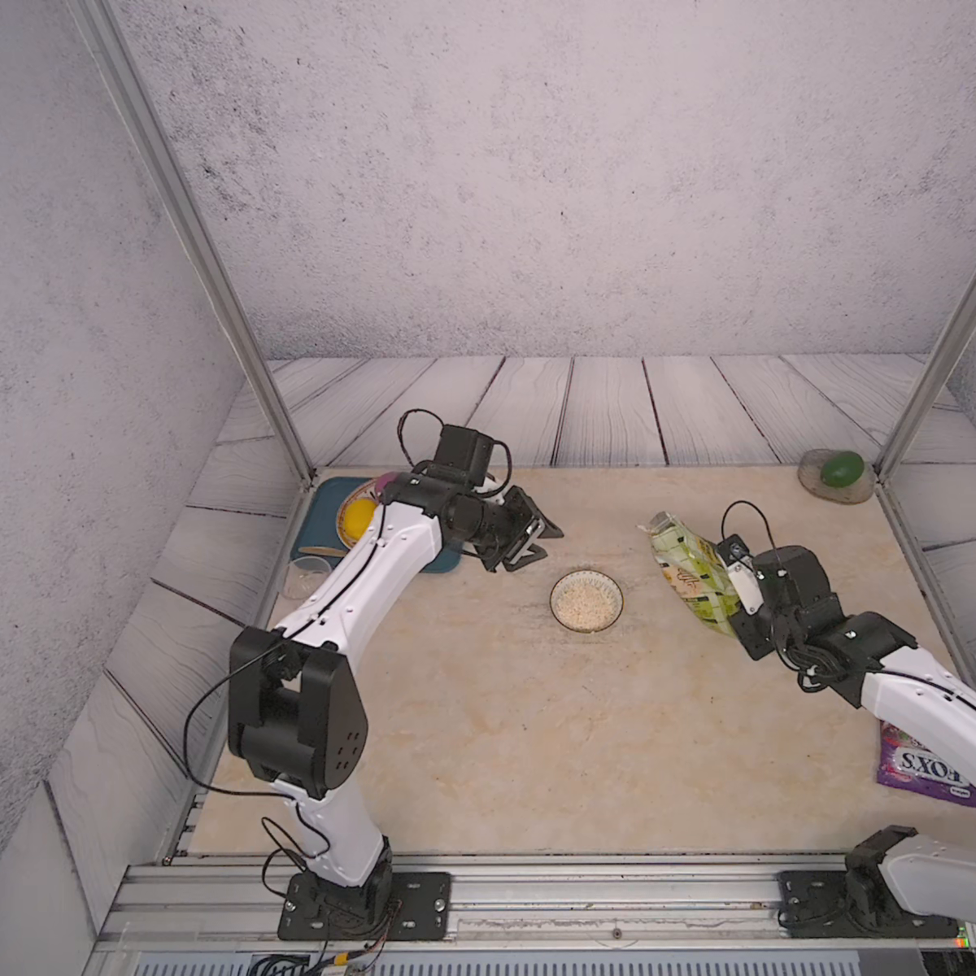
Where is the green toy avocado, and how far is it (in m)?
(840, 469), 1.171 m
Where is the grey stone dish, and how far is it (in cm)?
(809, 468), 122.0 cm
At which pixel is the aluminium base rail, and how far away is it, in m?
(509, 917), 0.740 m
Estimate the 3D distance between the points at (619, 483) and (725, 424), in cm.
23.4
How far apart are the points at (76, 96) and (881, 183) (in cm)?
101.6
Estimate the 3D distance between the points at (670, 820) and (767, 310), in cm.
79.2
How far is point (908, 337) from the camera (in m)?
1.051
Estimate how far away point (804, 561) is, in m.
0.620
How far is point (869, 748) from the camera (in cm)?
87.3
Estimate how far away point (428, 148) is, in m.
0.833
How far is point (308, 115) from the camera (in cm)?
80.2
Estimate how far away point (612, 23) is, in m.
0.733
